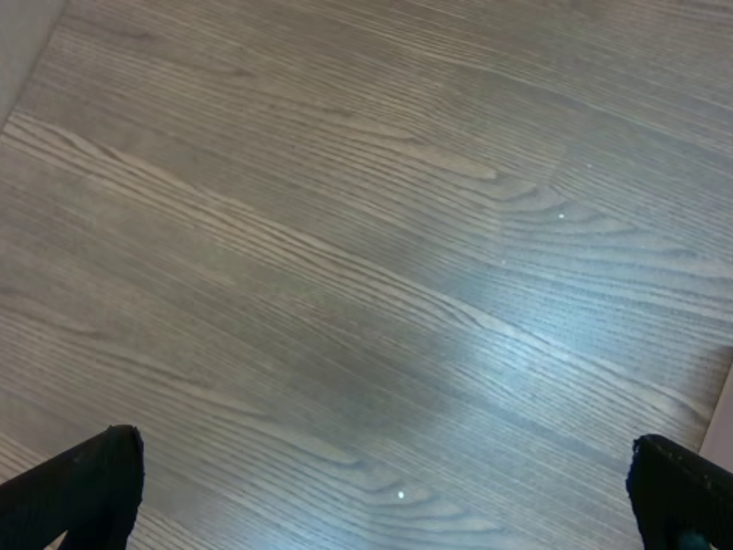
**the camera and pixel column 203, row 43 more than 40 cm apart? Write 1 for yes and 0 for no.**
1

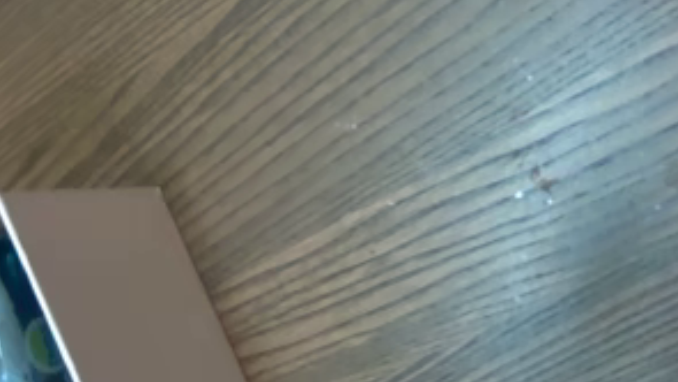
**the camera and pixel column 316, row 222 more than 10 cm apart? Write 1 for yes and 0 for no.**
1

